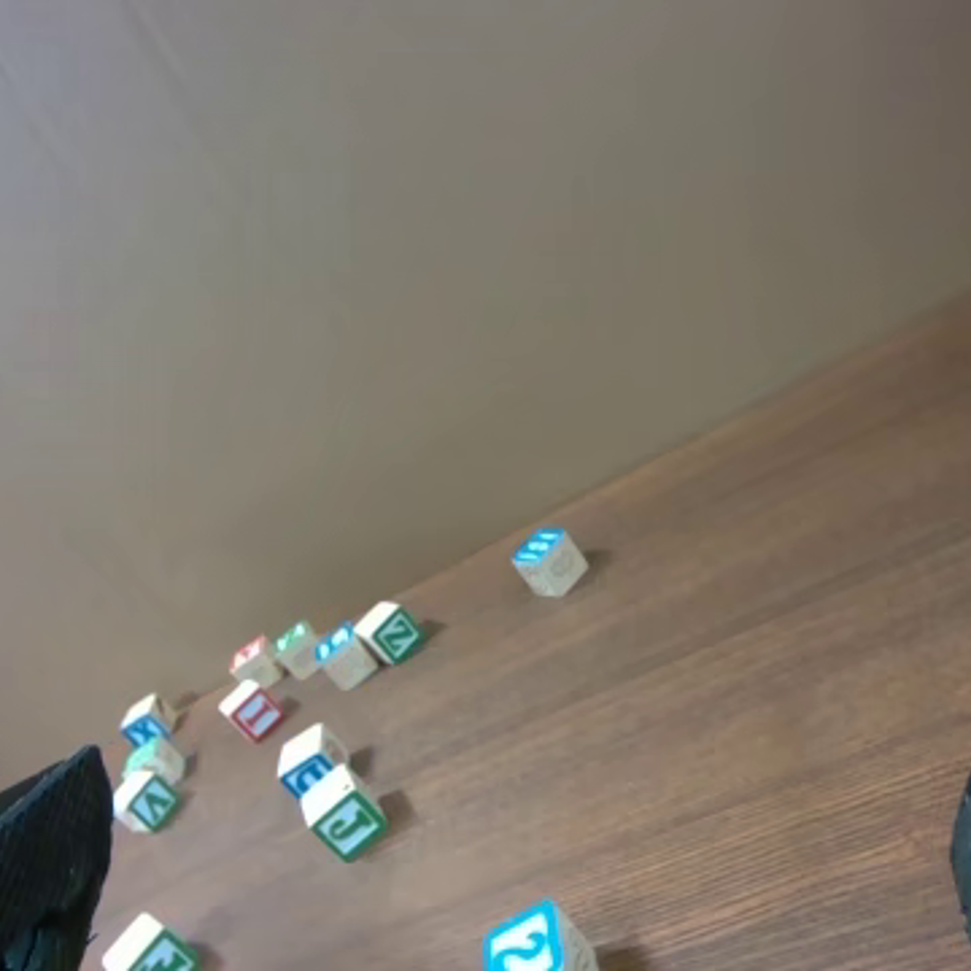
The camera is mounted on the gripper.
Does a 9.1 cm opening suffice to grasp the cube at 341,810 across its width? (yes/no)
yes
